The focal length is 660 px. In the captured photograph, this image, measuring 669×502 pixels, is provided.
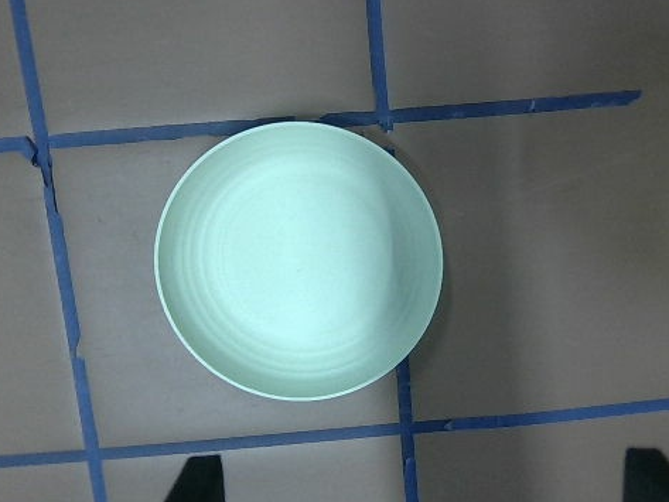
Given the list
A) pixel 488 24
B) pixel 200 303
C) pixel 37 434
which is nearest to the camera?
pixel 488 24

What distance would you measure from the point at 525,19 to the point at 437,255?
0.573 feet

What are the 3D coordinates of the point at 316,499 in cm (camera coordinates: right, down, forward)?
(-1.5, 20.3, 54.5)

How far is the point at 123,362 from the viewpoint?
517 millimetres

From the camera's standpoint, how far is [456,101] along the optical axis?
0.46 meters

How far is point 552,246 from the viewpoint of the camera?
1.594ft

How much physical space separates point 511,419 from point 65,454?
1.164 feet

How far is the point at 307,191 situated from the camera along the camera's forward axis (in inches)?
18.73

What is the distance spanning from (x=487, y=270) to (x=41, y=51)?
1.149 feet

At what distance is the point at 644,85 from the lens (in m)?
0.45

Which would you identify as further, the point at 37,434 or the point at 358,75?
the point at 37,434

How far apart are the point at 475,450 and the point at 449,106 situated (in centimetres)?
27.5

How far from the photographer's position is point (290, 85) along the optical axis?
46.0cm

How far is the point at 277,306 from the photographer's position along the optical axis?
1.636ft

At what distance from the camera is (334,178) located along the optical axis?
0.47 meters

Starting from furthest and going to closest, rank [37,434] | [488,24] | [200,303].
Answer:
[37,434], [200,303], [488,24]

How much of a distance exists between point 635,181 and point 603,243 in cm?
5.1

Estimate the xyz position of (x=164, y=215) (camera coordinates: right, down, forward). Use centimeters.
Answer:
(-11.5, -2.4, 45.9)

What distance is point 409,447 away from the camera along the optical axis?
532 mm

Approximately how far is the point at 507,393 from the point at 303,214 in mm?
216

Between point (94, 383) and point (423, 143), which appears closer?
point (423, 143)

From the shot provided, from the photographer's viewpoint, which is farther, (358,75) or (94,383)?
(94,383)

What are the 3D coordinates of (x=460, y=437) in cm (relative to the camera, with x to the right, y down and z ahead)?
(10.1, 15.0, 53.0)
